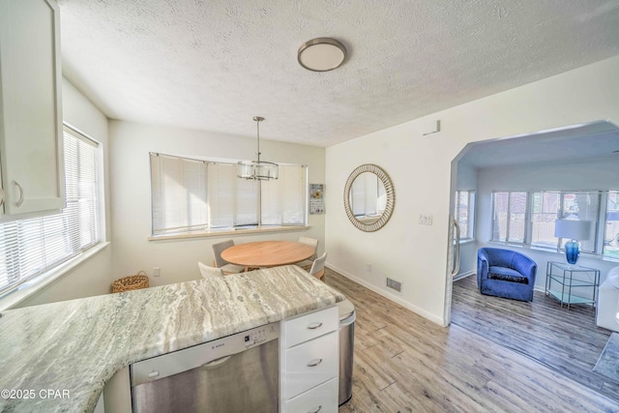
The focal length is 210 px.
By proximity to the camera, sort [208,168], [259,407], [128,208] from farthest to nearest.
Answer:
[208,168]
[128,208]
[259,407]

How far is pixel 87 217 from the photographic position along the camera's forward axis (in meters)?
2.28

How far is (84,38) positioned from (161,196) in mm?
2171

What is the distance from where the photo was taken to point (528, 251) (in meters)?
3.94

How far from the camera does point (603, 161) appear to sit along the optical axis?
3.24 meters

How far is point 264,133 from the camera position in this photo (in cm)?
334

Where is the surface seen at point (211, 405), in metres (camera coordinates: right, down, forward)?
(-0.43, 0.88, 0.93)

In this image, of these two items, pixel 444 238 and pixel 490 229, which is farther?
pixel 490 229

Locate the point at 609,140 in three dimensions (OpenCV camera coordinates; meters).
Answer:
(3.71, -0.81, 2.61)

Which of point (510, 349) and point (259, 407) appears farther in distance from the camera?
point (510, 349)

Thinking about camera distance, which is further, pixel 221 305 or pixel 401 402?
pixel 401 402

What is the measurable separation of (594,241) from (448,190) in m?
3.26

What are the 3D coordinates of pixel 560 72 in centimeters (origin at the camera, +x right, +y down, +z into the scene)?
(191, -102, 161)

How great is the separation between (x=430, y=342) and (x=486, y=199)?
3.72 meters

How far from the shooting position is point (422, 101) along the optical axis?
214 centimetres

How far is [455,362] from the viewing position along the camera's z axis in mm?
1896

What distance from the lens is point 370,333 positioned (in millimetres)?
2293

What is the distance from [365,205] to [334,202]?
812mm

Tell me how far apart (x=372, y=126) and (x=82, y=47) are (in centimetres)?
284

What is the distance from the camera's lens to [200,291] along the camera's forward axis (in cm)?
128

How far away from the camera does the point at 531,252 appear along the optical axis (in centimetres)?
390

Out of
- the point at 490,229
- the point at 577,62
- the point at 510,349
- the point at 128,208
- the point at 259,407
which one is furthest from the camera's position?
the point at 490,229

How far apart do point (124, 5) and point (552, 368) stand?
3957 mm
